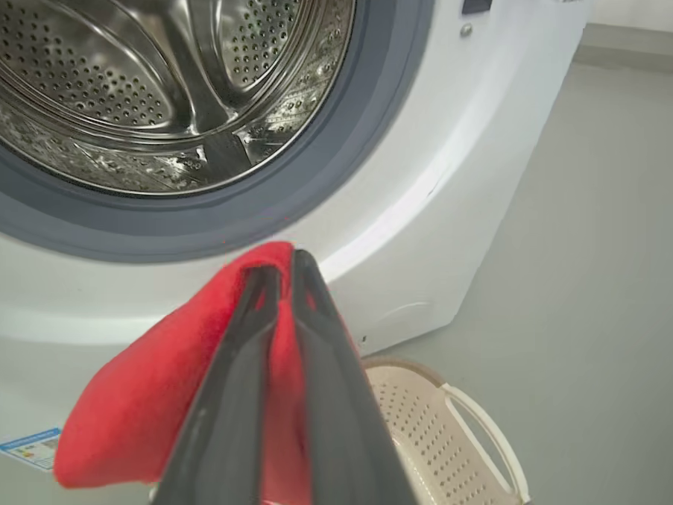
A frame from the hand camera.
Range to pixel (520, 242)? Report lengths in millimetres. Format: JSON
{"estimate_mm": 757}
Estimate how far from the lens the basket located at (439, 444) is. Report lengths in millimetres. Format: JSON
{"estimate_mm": 443}
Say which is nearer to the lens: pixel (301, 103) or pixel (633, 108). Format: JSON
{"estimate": "pixel (301, 103)"}
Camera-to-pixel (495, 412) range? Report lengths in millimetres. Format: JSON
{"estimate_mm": 535}
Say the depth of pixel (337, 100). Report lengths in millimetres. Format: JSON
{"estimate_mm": 313}
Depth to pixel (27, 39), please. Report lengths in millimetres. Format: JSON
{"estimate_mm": 434}
